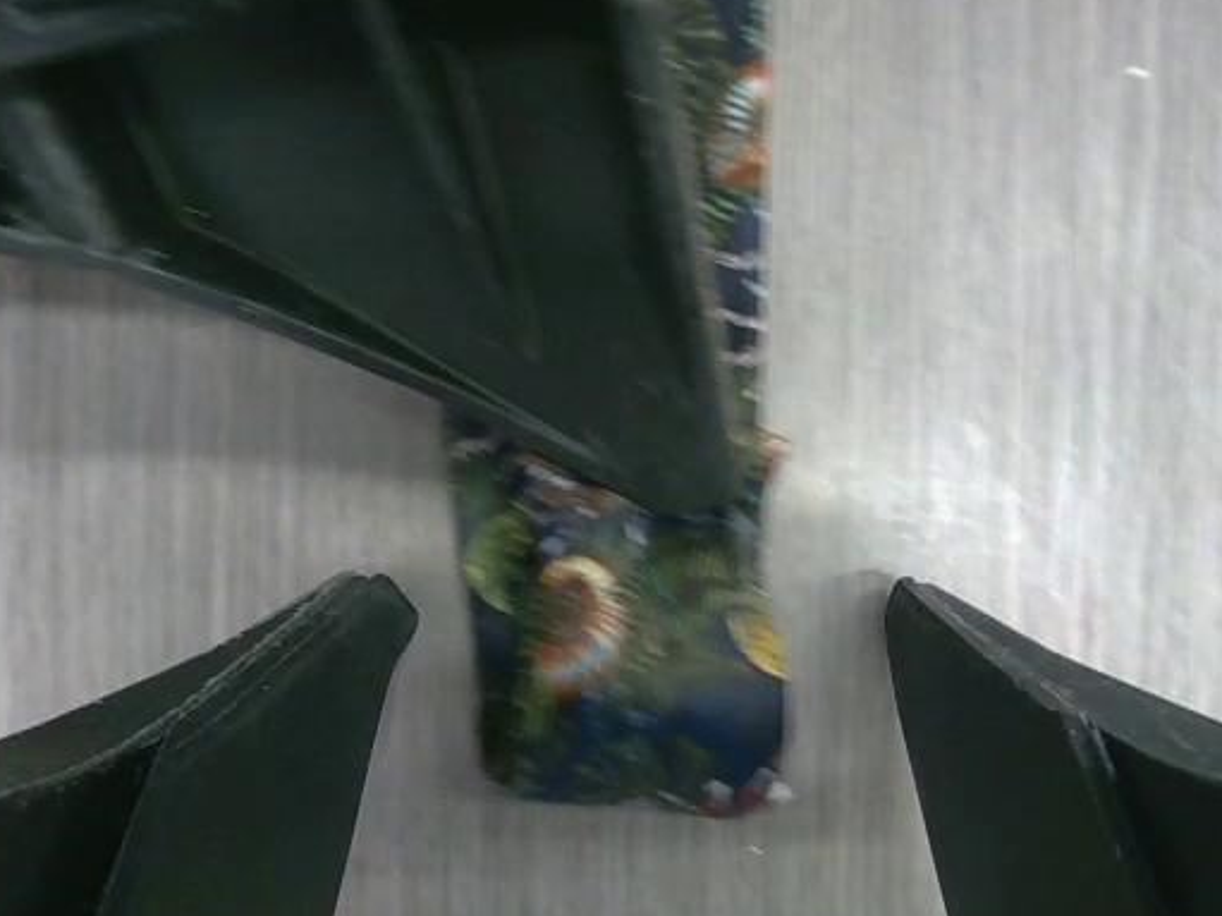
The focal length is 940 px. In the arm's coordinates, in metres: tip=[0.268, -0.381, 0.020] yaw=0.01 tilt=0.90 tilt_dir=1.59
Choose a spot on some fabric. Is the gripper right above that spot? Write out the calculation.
Fabric: at (622, 625)
Where the gripper would land: (638, 600)
Gap right in the image: about -0.002 m
Gap up in the image: about -0.002 m
Image right, in the arm's axes = (cos(yaw), sin(yaw)) = (cos(0.01), sin(0.01)) = (1.000, 0.010)
Image up, in the arm's axes = (-sin(yaw), cos(yaw)) = (-0.010, 1.000)
Move = gap right * image right + gap up * image up = -0.002 * (1.000, 0.010) + (-0.002) * (-0.010, 1.000) = (-0.002, -0.002) m
New position = tip + move = (0.268, -0.381) + (-0.002, -0.002) = (0.266, -0.383) m
Length of the move = sqrt((-0.002)^2 + (-0.002)^2) = 0.003 m
Lined up (within 0.02 m)? 0.003 < 0.02, so yes
